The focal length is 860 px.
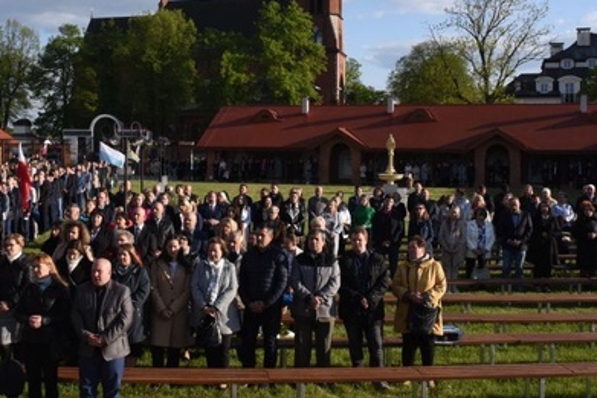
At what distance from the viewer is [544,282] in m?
14.8

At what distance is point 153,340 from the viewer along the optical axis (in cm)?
907

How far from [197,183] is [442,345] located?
109 ft

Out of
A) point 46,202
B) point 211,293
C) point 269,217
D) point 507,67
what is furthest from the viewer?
point 507,67

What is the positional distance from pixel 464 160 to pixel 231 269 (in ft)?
122

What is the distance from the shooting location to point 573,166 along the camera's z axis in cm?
4391

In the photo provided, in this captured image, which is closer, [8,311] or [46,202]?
[8,311]

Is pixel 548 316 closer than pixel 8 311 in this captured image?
No

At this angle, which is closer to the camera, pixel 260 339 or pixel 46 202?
pixel 260 339

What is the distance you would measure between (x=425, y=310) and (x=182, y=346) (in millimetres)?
2519

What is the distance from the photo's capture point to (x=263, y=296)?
363 inches

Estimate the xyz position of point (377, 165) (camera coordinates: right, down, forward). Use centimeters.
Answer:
(407, -177, 4519)

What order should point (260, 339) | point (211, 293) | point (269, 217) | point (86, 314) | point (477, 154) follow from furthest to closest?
1. point (477, 154)
2. point (269, 217)
3. point (260, 339)
4. point (211, 293)
5. point (86, 314)

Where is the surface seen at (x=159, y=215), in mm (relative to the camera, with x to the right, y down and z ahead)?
(-2219, 268, 13675)

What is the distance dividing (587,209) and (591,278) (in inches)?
46.3

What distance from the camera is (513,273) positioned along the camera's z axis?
16.3 meters

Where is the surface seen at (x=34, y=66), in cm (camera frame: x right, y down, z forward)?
(-2389, -1197, 7568)

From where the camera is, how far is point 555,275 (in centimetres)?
1708

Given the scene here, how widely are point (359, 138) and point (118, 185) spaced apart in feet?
52.4

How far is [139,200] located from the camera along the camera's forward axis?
49.1 ft

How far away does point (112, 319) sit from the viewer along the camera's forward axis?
750cm

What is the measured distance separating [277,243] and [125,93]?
57.2 m

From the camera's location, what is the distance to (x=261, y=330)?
10.3 meters
